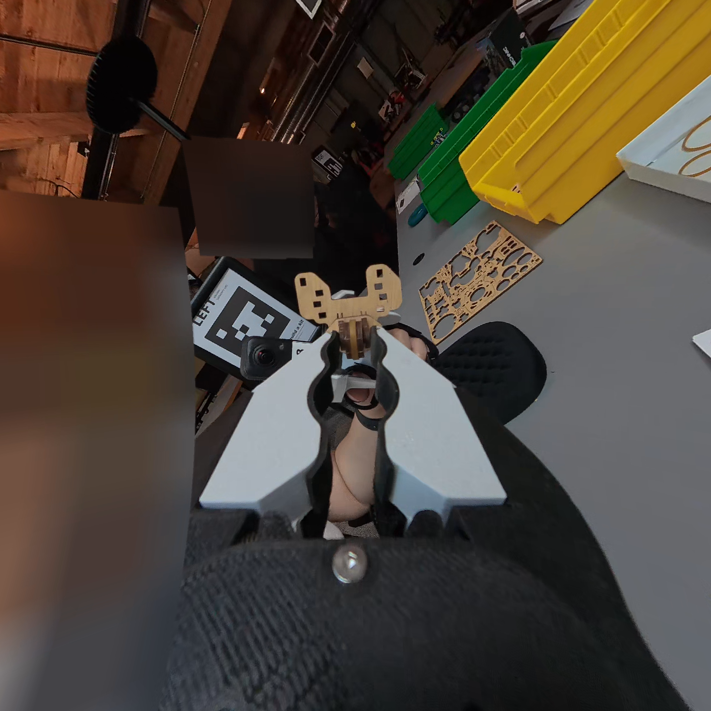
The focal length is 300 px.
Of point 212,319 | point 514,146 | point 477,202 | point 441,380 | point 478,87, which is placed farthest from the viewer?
point 478,87

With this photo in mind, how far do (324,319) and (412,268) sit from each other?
0.580 m

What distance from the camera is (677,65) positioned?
0.271 meters

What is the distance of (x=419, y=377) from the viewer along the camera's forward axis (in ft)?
0.327

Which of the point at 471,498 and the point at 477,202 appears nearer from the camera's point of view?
the point at 471,498

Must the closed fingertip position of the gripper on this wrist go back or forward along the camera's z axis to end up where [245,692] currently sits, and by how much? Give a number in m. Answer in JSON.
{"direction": "back", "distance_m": 0.115}

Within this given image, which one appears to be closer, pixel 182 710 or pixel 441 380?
pixel 182 710

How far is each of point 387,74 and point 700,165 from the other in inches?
227.96

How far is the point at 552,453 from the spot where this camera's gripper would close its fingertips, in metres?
0.194

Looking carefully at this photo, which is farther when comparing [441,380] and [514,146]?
[514,146]

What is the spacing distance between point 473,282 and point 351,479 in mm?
343

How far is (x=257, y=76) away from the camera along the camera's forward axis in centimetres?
409.0

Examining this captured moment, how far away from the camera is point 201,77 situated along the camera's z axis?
12.349 ft

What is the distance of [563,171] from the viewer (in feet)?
1.046

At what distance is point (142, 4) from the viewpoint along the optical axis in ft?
8.244

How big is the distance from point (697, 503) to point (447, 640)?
21.0 cm

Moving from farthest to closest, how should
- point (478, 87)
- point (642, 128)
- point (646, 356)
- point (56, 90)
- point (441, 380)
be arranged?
point (56, 90) → point (478, 87) → point (642, 128) → point (646, 356) → point (441, 380)

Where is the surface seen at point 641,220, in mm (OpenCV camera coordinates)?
(268, -126, 280)

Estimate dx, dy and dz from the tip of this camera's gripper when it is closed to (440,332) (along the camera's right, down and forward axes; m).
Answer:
(0.129, -0.021, 0.291)

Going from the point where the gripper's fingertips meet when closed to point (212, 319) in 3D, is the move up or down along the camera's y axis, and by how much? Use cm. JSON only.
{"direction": "up", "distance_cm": 7.3}

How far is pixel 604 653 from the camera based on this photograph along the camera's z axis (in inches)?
1.61

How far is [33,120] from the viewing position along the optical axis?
108.32 inches

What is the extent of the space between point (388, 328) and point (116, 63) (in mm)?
1838

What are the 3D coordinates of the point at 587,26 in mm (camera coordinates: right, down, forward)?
(307, -435, 394)

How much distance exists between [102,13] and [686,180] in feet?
15.414

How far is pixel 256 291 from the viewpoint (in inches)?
29.64

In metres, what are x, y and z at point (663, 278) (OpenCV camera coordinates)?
(0.243, -0.061, 0.236)
